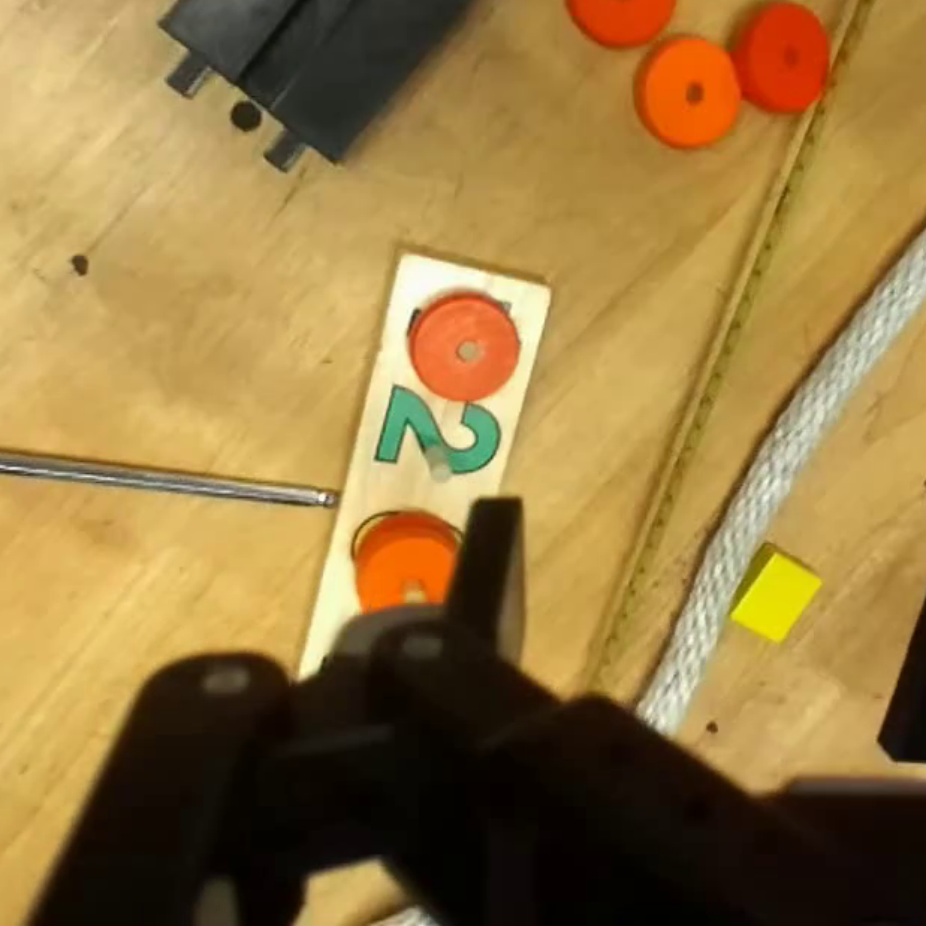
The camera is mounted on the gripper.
**Does the width of the red-orange token seen at (445, 367) exceed 0.6 inches? Write 1 for yes and 0 for no.**
1

**Range to the orange token seen at (401, 558)?**
15 inches

